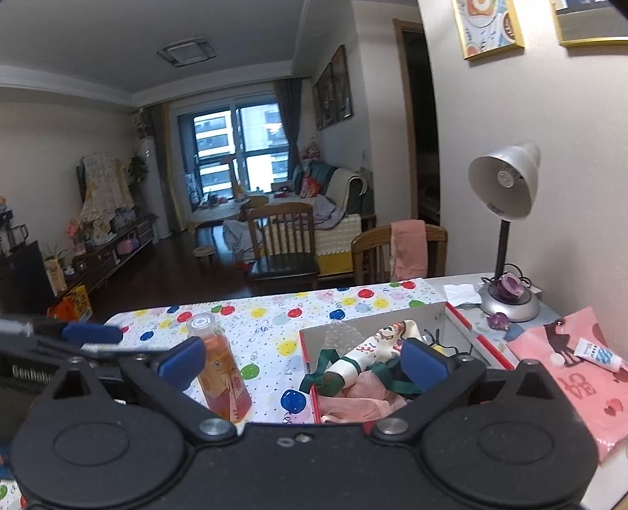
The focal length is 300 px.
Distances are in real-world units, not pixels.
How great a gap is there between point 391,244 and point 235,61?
12.787 ft

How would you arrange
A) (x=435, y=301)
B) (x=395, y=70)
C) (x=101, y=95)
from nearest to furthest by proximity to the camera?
(x=435, y=301), (x=395, y=70), (x=101, y=95)

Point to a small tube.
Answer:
(598,354)

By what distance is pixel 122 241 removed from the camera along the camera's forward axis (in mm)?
3440

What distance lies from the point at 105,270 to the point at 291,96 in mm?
3848

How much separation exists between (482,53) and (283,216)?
1.626 metres

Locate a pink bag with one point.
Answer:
[586,378]

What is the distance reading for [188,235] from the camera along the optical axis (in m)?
4.627

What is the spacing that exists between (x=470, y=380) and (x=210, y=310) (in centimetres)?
81.1

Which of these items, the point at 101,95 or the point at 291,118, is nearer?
the point at 101,95

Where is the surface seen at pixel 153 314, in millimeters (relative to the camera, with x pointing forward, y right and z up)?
(799, -480, -174)

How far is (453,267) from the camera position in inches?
48.56

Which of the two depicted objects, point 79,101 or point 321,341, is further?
point 79,101

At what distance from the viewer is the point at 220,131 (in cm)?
478.1

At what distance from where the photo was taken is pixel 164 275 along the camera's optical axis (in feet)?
10.277

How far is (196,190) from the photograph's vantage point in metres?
5.009

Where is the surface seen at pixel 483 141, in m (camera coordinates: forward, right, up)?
(0.869, 0.586, 0.398)

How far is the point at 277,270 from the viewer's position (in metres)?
1.850

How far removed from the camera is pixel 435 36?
3.080ft
